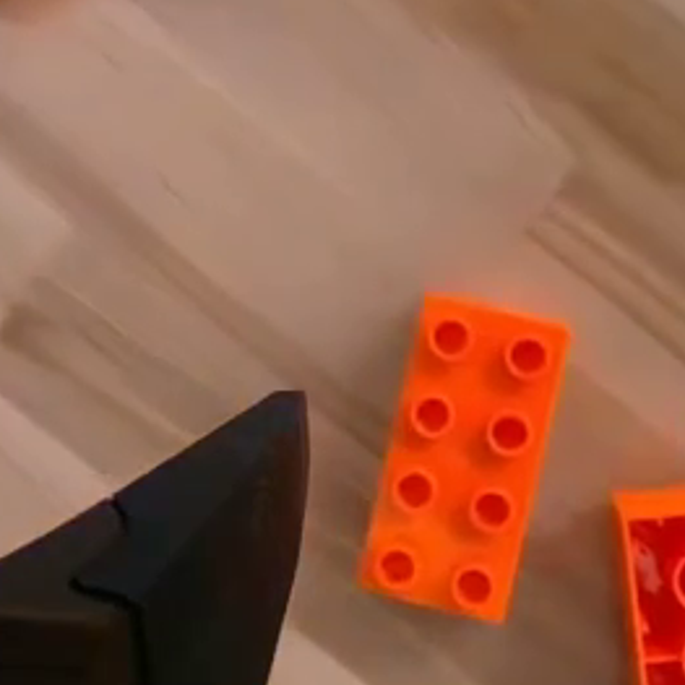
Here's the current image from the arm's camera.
the blocks major axis length: 6.4cm
depth to the blocks: 17.5cm
width across one of the blocks: 3.2cm
